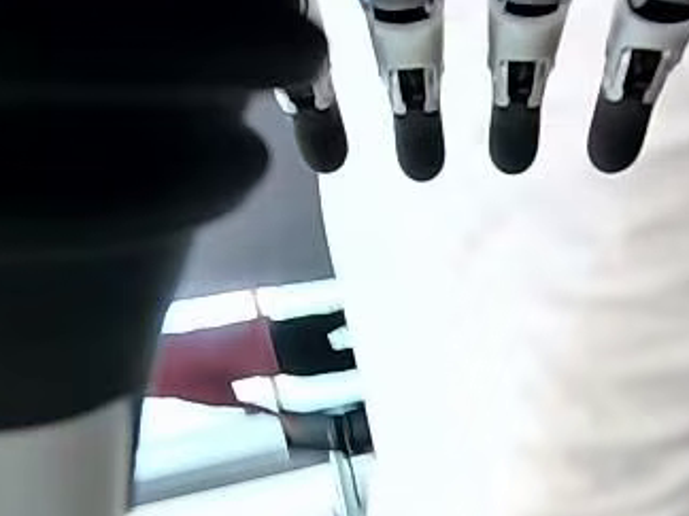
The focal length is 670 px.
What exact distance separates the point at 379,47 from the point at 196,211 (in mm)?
83

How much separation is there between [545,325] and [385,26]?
283mm

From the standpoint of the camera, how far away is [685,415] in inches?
14.22

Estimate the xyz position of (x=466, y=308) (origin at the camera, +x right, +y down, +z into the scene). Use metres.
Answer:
(0.079, 0.033, 0.429)

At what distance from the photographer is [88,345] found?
2.78 inches

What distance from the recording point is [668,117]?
269 mm

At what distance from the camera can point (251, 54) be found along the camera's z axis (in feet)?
0.216

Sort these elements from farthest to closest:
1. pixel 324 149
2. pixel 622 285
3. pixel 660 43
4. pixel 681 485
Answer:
pixel 681 485
pixel 622 285
pixel 324 149
pixel 660 43

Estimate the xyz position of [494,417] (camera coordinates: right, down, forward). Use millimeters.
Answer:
(105, 112, 457)

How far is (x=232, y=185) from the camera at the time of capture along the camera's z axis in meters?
0.072

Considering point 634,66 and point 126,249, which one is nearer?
point 126,249

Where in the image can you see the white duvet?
(617, 374)

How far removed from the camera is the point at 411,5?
123mm

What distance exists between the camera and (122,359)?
0.242 ft

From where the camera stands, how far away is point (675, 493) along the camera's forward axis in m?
0.412

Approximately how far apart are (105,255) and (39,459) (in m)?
0.025

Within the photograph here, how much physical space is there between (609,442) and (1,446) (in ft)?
1.300

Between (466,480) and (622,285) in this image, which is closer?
(622,285)
